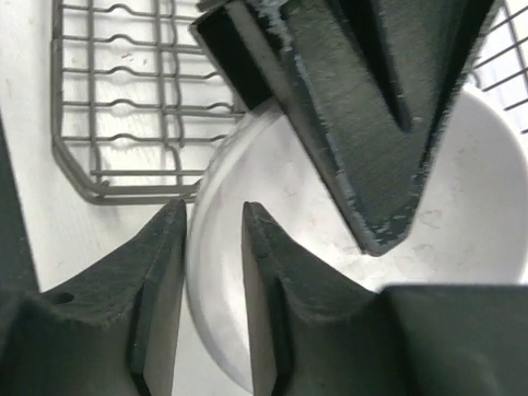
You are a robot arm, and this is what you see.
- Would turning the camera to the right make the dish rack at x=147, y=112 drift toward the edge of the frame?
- yes
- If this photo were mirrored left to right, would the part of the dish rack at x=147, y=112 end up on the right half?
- yes
